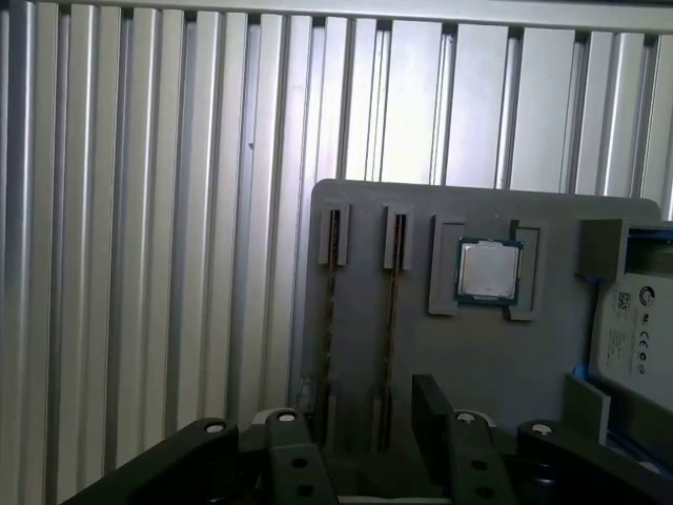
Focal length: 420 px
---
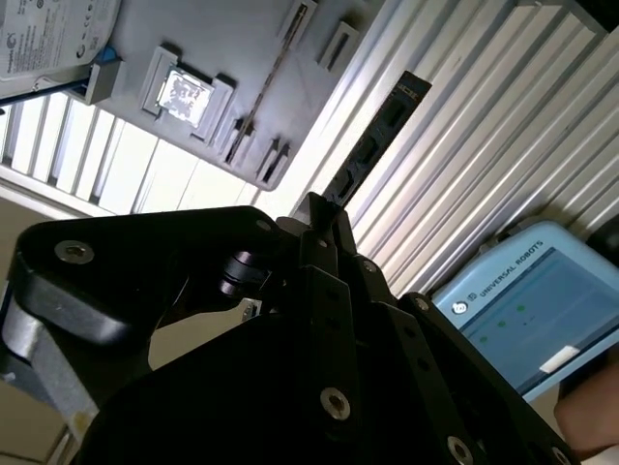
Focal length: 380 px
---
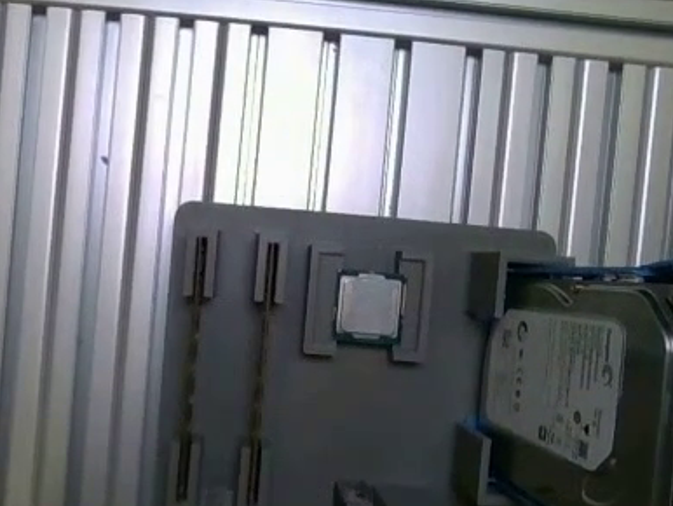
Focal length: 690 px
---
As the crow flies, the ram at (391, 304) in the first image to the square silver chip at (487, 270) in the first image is 5.8 centimeters.
